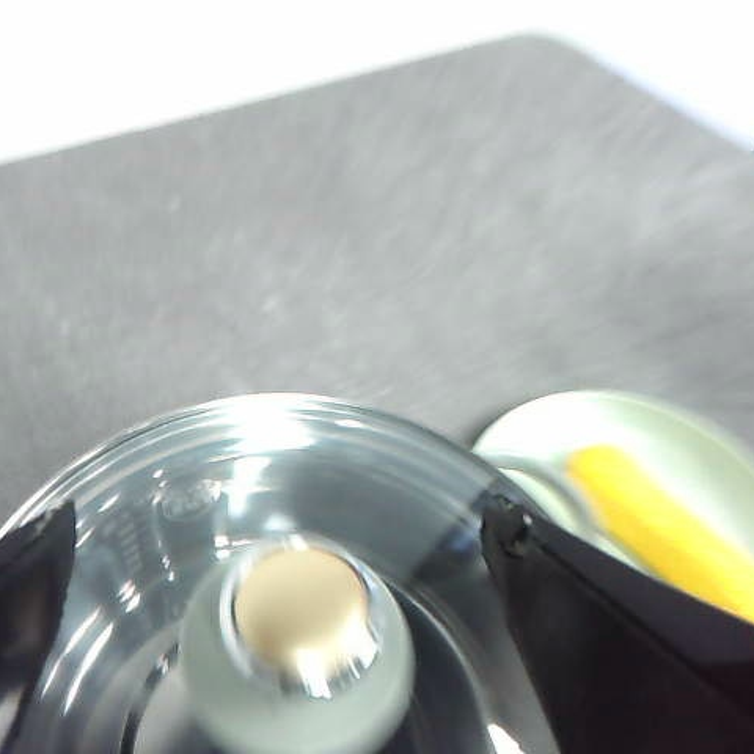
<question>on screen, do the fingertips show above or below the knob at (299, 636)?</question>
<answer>Above</answer>
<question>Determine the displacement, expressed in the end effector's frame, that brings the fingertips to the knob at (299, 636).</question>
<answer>4 mm right, 64 mm down and 44 mm forward</answer>
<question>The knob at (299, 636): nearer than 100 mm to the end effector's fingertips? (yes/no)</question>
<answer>Yes</answer>
